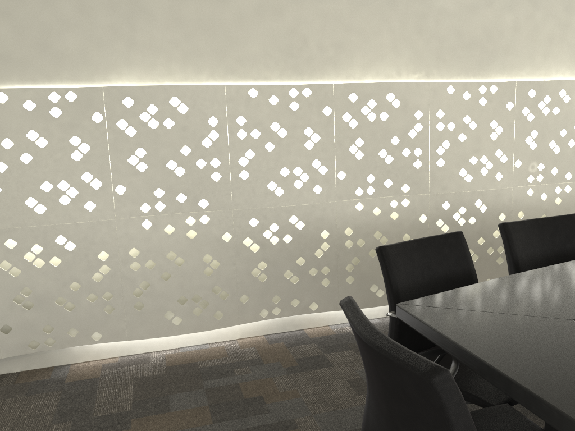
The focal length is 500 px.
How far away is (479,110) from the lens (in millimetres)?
3011

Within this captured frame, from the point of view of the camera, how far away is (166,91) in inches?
97.4

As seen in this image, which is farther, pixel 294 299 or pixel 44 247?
pixel 294 299

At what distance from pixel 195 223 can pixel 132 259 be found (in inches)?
14.5

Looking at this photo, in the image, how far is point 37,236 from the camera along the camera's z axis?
2.41 metres

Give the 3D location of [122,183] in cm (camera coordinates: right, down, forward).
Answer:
(-83, -16, 250)

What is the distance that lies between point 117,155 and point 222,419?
1.34 metres

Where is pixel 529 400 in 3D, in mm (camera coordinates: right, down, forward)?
(453, 346, 933)

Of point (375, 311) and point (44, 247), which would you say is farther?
point (375, 311)

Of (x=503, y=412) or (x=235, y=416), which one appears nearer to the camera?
(x=503, y=412)

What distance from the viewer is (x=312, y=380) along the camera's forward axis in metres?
2.35

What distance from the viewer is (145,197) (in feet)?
8.38

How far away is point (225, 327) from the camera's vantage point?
2.75 metres

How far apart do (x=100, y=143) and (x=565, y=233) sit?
2.17 m

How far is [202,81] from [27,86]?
0.84m

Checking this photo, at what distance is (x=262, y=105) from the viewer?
2649mm

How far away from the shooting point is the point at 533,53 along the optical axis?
3114mm

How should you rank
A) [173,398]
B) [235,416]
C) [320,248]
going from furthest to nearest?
[320,248]
[173,398]
[235,416]

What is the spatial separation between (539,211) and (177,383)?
2.47m

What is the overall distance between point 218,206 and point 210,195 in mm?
71

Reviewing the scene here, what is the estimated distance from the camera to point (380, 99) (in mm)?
2797

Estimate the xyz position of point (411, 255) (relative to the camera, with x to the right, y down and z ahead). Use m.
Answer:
(0.44, 0.14, 1.77)

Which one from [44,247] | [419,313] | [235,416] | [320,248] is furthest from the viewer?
[320,248]
